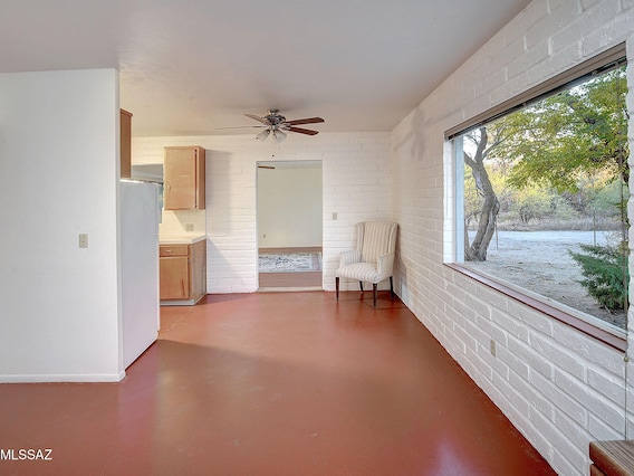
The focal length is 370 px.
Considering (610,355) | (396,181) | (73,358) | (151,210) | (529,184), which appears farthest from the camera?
(396,181)

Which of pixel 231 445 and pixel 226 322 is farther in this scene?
pixel 226 322

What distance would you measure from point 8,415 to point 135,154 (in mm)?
3972

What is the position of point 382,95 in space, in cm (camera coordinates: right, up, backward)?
(64, 140, -361)

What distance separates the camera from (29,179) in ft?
8.94

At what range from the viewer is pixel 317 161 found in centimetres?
562

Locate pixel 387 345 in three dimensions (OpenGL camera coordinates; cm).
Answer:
(65, -99, -339)

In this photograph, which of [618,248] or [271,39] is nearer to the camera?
[618,248]

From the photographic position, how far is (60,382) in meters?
2.76

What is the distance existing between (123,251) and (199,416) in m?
1.46

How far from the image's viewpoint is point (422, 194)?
154 inches

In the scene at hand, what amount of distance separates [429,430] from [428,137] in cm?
271

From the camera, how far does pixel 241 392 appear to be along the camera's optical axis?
2548 millimetres

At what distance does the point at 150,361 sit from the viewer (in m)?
3.11

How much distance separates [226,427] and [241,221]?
145 inches

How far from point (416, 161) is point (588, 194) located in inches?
98.0

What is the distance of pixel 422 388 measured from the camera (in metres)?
2.59

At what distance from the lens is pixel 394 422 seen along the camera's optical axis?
217 cm

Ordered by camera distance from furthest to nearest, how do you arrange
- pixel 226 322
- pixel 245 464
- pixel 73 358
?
pixel 226 322
pixel 73 358
pixel 245 464

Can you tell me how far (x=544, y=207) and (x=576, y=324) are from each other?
770mm

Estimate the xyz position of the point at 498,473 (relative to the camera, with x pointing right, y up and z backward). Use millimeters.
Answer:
(862, -1117, -1757)

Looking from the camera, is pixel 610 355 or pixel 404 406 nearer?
pixel 610 355

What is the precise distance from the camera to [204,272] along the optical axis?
546 cm
